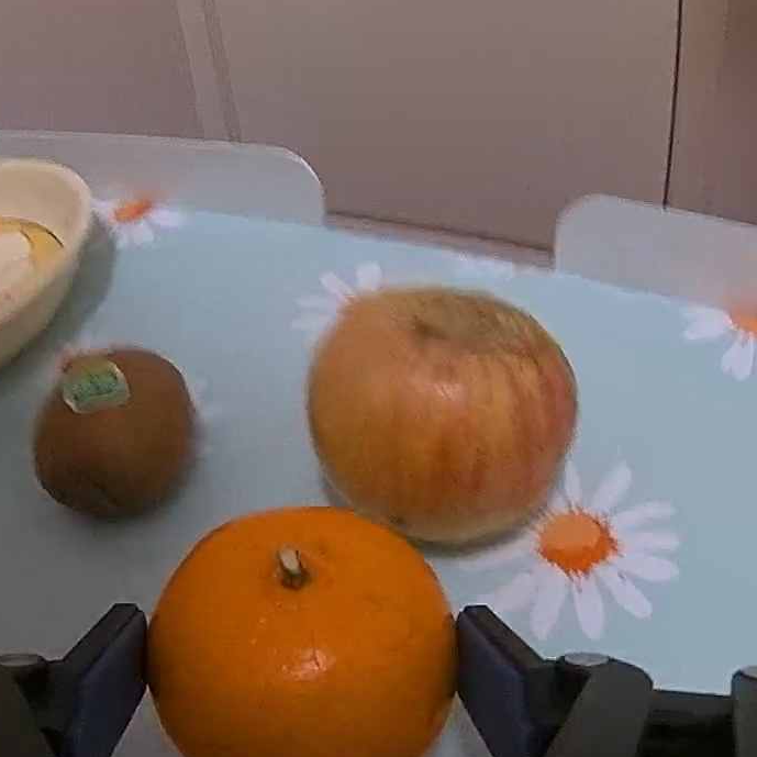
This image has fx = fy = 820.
<question>How wide does the hand have to open to take the brown kiwi?
(A) 25 millimetres (B) 51 millimetres (C) 103 millimetres (D) 206 millimetres</question>
<answer>(B) 51 millimetres</answer>
<question>What is the distance between the camera and the big yellow-red apple?
(A) 108 millimetres (B) 192 millimetres</question>
<answer>(B) 192 millimetres</answer>
<question>How far off is the brown kiwi from whoever took this picture?
(A) 463 millimetres (B) 238 millimetres (C) 122 millimetres (D) 63 millimetres</question>
<answer>(B) 238 millimetres</answer>
